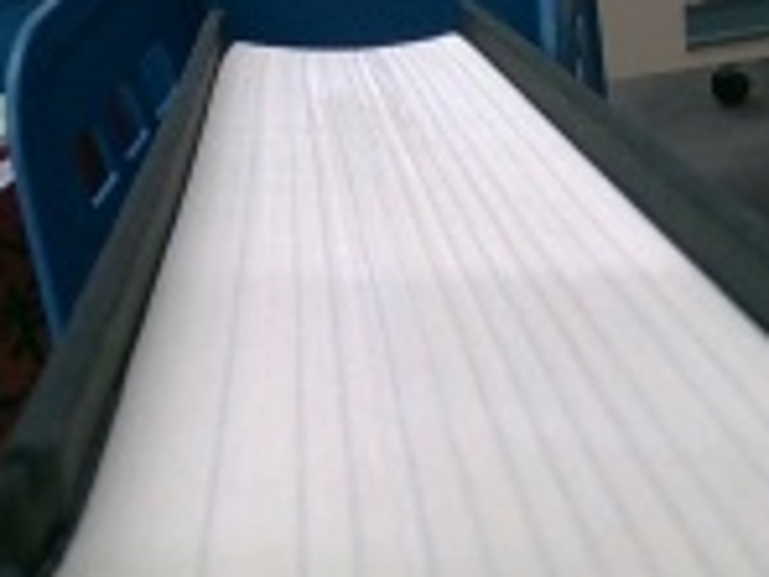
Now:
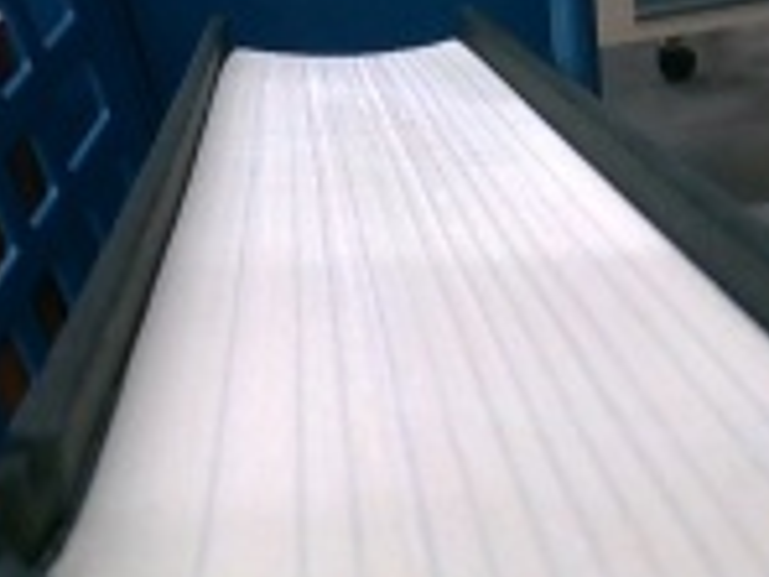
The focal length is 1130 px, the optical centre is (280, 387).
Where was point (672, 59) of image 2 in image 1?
[726, 85]
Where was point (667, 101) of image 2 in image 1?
[720, 126]
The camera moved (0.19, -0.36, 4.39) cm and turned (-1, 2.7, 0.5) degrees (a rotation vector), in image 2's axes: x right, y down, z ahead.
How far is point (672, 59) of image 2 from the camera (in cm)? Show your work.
Match in image 1: (726, 85)
Lens distortion: small
With the camera's turn undone = (726, 85) rotated by (1, -2.7, -0.5) degrees = (665, 66)
Disparity in x = 665 - 672 = -7 px, too small to triangulate
Estimated depth ≈ 186.7 cm
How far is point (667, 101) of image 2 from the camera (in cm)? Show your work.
Match in image 1: (720, 126)
Lens distortion: small
With the camera's turn undone = (720, 126) rotated by (1, -2.7, -0.5) degrees = (659, 106)
Disparity in x = 659 - 667 = -8 px, too small to triangulate
Estimated depth ≈ 182.5 cm
